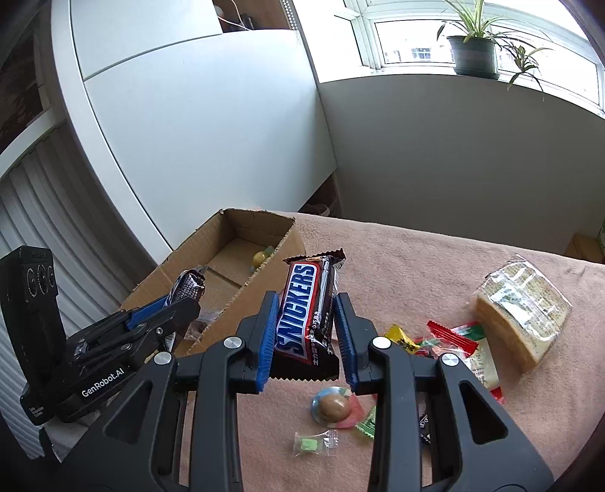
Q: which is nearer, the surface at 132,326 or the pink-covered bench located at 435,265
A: The surface at 132,326 sits closer.
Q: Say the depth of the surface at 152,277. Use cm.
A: It's 29.2 cm away.
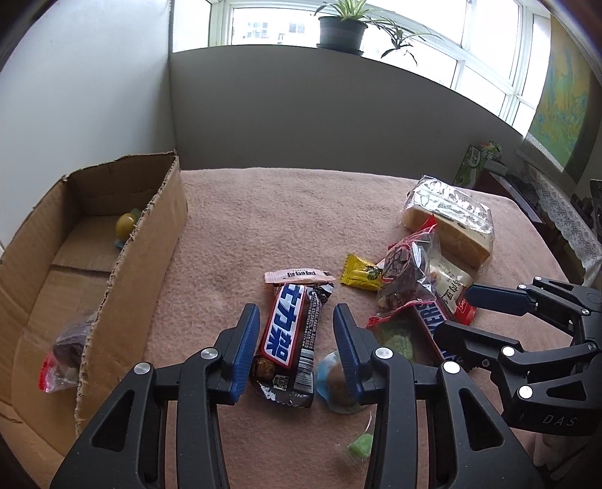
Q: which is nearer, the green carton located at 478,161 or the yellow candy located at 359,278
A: The yellow candy sits closer.
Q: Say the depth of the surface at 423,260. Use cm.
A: It's 14.2 cm away.
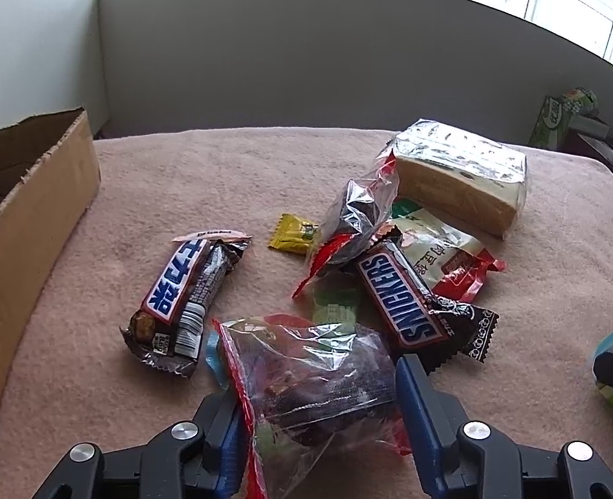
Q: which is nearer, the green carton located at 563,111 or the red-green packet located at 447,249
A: The red-green packet sits closer.
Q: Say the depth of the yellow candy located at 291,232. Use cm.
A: It's 21.3 cm away.
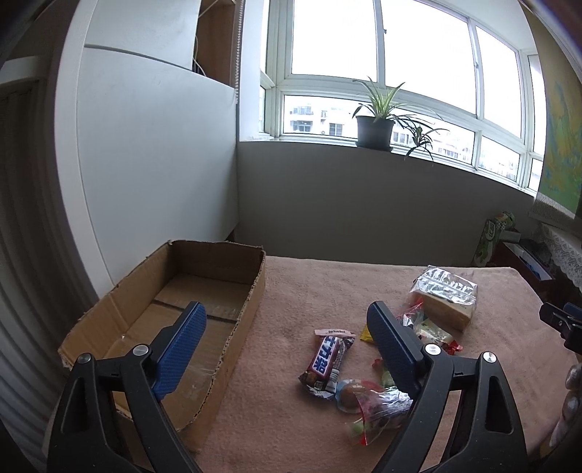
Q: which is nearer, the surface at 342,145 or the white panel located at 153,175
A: The white panel located at 153,175 sits closer.
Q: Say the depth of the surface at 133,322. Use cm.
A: It's 23.6 cm away.
